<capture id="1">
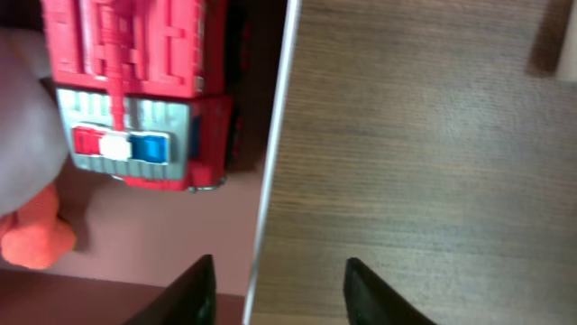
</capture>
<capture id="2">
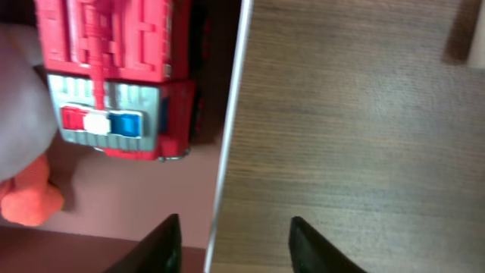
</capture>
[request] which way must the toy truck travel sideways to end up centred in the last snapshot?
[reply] right
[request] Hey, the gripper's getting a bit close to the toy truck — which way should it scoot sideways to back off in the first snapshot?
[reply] right
